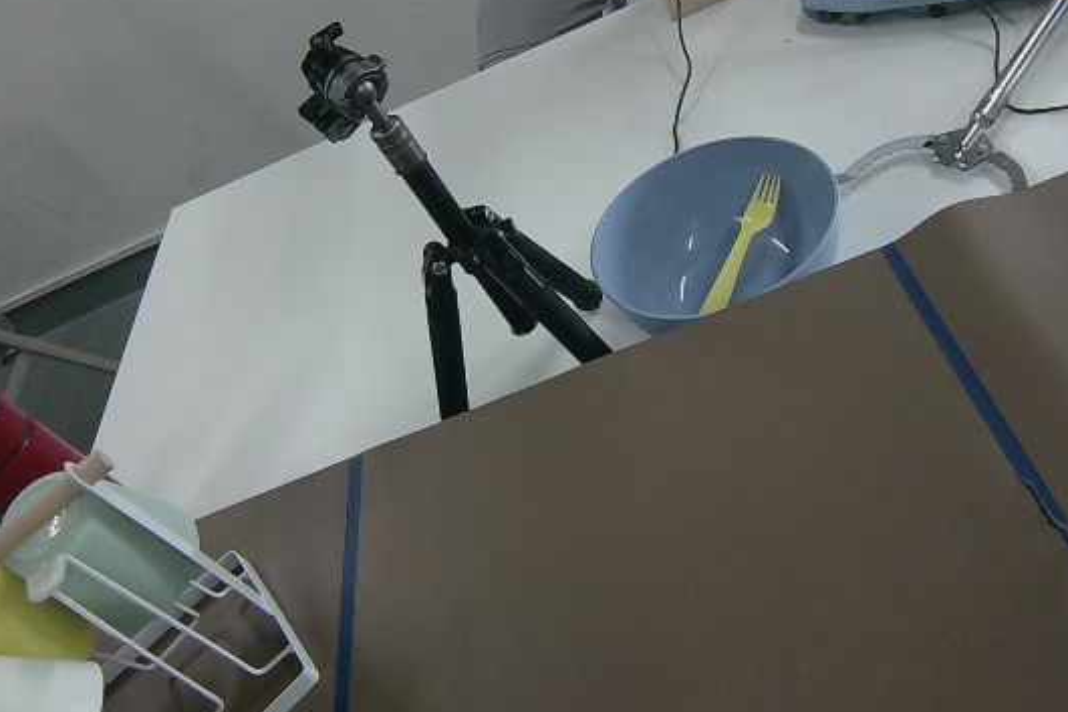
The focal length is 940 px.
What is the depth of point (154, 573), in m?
0.52
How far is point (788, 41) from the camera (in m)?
1.01
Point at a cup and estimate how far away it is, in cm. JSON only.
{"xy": [45, 700], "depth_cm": 45.7}
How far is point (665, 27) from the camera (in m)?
1.12
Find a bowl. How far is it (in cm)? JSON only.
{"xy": [663, 236], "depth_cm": 77.1}
